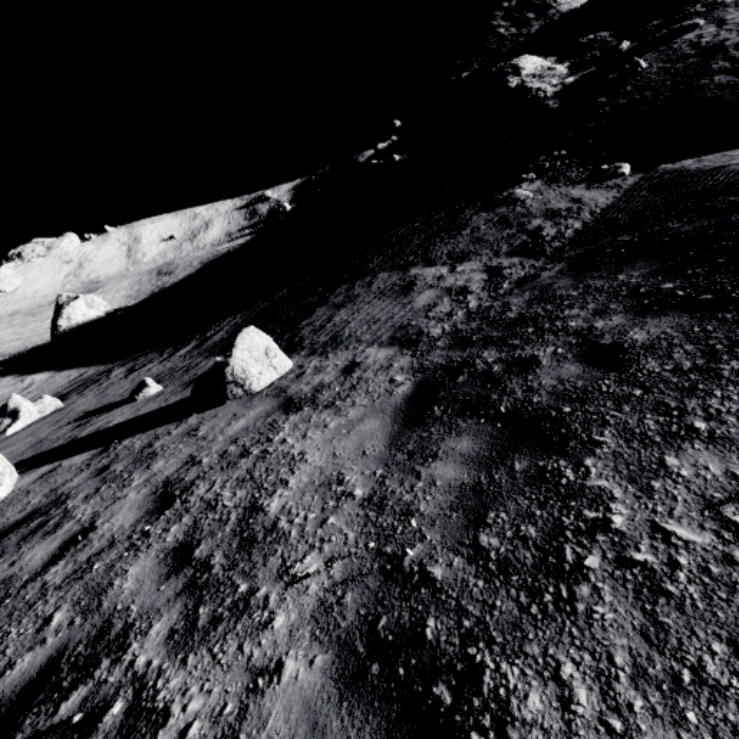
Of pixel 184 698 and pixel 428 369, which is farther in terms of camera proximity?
pixel 428 369

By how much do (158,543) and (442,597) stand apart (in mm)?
3036

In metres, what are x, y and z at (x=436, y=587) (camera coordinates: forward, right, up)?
(2.64, 0.39, -1.24)

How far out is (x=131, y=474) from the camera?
6644 millimetres

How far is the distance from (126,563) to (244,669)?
7.07 feet

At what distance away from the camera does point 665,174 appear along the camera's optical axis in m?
10.4

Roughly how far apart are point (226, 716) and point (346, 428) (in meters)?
3.02

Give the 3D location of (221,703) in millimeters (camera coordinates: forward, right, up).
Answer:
(2574, -792, -1804)

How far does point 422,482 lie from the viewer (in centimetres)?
366

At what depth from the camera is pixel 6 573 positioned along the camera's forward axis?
5110 mm

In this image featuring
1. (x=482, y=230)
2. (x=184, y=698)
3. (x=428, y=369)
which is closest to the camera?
(x=184, y=698)

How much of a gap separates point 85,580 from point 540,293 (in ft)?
21.3

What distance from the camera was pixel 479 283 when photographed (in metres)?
8.90

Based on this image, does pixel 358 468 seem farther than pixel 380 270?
No

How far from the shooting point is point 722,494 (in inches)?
90.2

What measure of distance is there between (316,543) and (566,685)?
6.76 ft

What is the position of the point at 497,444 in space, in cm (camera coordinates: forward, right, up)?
(364, 103, -59)

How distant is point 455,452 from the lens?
3.83m

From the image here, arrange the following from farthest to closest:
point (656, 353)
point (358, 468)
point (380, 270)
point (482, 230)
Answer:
1. point (380, 270)
2. point (482, 230)
3. point (358, 468)
4. point (656, 353)

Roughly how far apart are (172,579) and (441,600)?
2.38m

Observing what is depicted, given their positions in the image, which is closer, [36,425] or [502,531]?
[502,531]

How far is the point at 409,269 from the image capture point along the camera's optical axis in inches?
478

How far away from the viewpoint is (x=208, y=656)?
9.57ft
